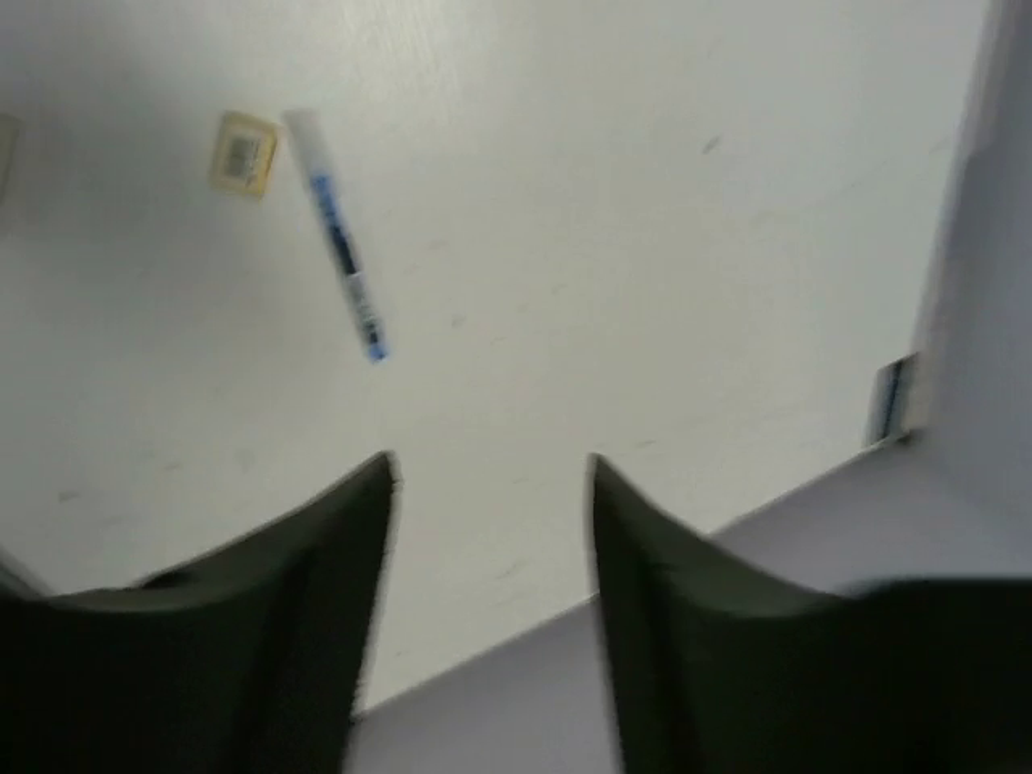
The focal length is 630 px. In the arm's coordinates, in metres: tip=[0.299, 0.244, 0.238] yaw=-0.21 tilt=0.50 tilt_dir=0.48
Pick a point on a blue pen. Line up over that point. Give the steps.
Blue pen: pixel (302, 121)
Where the gripper would land: (337, 206)
Gap right in the image ≈ -0.011 m
Gap up in the image ≈ 0.041 m
Image right, in the arm's axes = (cos(yaw), sin(yaw)) = (cos(-0.21), sin(-0.21)) = (0.978, -0.208)
Image up, in the arm's axes = (-sin(yaw), cos(yaw)) = (0.208, 0.978)
Move = gap right * image right + gap up * image up = -0.011 * (0.978, -0.208) + 0.041 * (0.208, 0.978) = (-0.002, 0.042) m
Target = tip + move = (0.299, 0.244) + (-0.002, 0.042) = (0.297, 0.286) m
Distance to move = sqrt((-0.002)^2 + 0.042^2) = 0.042 m
Already lined up (within 0.02 m)? 0.042 >= 0.02, so no
